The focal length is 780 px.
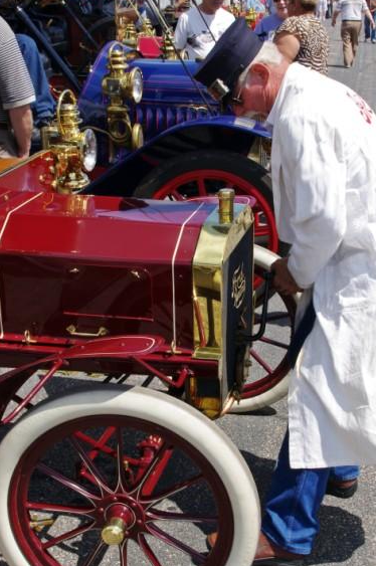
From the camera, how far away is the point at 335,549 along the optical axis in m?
2.33

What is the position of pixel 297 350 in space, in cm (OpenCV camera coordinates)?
(31, 19, 221)

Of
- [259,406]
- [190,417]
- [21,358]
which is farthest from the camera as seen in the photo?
[259,406]

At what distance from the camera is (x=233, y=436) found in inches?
114

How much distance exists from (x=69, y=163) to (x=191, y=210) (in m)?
0.61

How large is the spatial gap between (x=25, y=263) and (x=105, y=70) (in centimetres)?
329

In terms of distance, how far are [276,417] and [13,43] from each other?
1.81 meters

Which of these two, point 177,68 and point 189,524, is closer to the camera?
point 189,524

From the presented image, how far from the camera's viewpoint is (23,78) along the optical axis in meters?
3.23

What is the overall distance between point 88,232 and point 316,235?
1.99 ft

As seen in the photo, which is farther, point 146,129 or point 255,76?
point 146,129

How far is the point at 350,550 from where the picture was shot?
2321 mm

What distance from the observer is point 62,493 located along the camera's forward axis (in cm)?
258

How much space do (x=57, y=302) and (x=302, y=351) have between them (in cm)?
65

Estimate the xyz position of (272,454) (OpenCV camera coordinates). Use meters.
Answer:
(0.31, 0.62, 2.80)

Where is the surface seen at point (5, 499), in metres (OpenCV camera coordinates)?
(-0.44, 0.52, 1.88)

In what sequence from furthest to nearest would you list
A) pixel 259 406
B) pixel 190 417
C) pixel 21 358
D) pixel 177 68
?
pixel 177 68 > pixel 259 406 > pixel 21 358 > pixel 190 417

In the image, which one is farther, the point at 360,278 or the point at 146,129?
the point at 146,129

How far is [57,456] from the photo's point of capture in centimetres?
277

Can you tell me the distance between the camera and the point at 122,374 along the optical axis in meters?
2.21

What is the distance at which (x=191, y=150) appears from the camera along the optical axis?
156 inches

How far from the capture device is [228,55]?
2068mm

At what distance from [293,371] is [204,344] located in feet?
0.80
